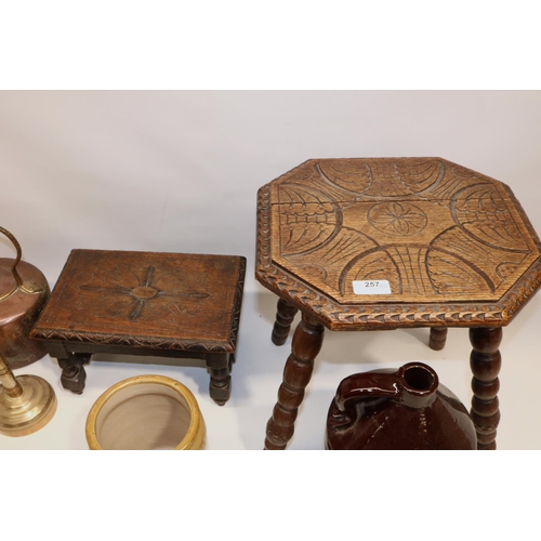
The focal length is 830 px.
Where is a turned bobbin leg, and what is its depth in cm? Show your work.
Position in the image: (294, 382)
Endpoints: (274, 449), (313, 319)
Size in pixels = √((313 - 274)² + (449 - 319)²) = 136 px
Physical size ≈ 17.7 cm
Distance from the camera = focal length · physical size / size in pixels = 830 · 17.7 / 136 = 108.0 cm
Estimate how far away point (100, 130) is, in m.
1.29
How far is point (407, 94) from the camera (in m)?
1.25
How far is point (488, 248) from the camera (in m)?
1.04
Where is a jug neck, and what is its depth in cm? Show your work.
Position in the image: (417, 385)
Endpoints: (414, 363), (419, 407)
Size in pixels = √((419 - 414)² + (407 - 363)²) = 44 px
Physical size ≈ 5.2 cm
Distance from the camera = focal length · physical size / size in pixels = 830 · 5.2 / 44 = 98.1 cm
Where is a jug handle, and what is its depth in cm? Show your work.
Position in the image: (360, 393)
Endpoints: (329, 419), (396, 374)
Size in pixels = √((396 - 329)² + (419 - 374)²) = 81 px
Physical size ≈ 9.6 cm
Distance from the camera = focal length · physical size / size in pixels = 830 · 9.6 / 81 = 98.4 cm
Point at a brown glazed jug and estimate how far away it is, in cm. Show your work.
Position in the image: (398, 412)
Endpoints: (329, 409), (469, 416)
Size in pixels = √((469 - 329)² + (416 - 409)²) = 140 px
Physical size ≈ 16.7 cm
Distance from the camera = focal length · physical size / size in pixels = 830 · 16.7 / 140 = 99.0 cm
